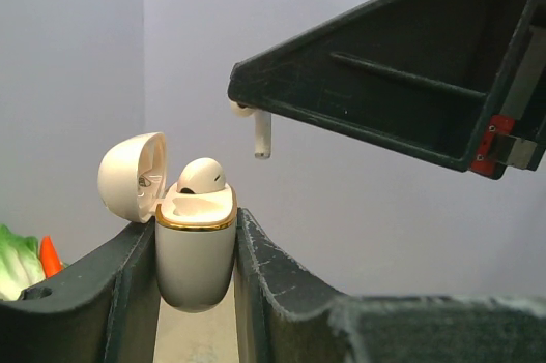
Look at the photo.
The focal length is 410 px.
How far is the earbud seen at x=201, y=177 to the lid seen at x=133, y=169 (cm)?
I'd say 3.1cm.
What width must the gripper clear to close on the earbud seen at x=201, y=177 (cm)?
I'd put it at 1.5cm.
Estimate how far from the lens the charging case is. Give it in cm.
The camera is 10.9cm from the charging case.
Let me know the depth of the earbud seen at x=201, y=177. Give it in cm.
That's 13.1cm.
